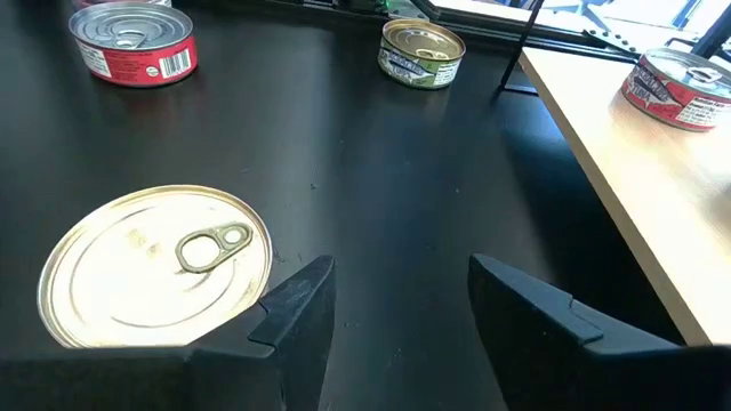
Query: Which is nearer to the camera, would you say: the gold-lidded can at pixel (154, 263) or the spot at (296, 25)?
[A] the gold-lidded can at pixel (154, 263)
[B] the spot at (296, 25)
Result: [A]
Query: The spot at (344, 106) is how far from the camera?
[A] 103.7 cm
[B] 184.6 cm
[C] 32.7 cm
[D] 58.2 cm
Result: [C]
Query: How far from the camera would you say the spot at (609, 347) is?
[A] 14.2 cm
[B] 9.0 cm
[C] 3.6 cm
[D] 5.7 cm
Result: [D]
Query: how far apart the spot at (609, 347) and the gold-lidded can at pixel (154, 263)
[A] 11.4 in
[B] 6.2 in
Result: [B]
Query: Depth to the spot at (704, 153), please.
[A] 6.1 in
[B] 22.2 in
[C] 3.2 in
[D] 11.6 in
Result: [D]
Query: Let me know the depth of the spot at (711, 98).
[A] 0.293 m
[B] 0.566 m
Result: [A]
